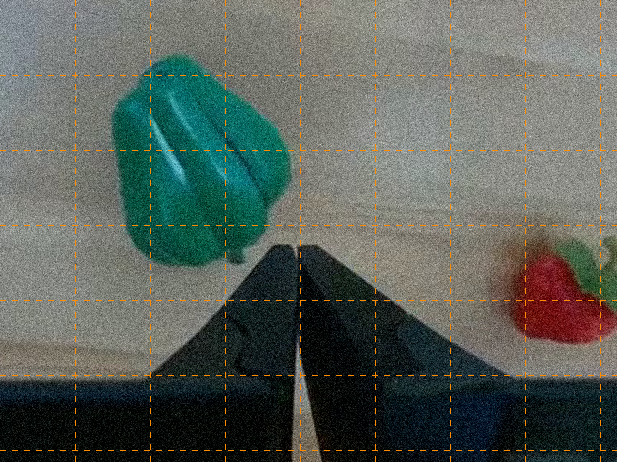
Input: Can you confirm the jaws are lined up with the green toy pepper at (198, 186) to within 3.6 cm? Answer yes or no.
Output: Yes
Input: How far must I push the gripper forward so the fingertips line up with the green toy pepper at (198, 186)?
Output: 2.7 cm
